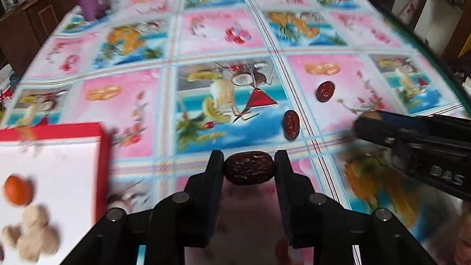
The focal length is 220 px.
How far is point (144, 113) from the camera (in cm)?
21.3
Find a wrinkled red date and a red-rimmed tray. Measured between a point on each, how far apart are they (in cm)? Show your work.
Wrinkled red date: at (252, 167), depth ≈ 11.1 cm
Red-rimmed tray: at (66, 159), depth ≈ 16.0 cm
Offset in the image plane ≈ 18.7 cm
Depth offset = 16.0 - 11.1 = 4.9 cm
Total distance = sqrt(offset in the image plane^2 + depth offset^2) = sqrt(18.7^2 + 4.9^2) = 19.3 cm
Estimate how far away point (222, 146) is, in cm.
19.4
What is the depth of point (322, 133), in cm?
20.7
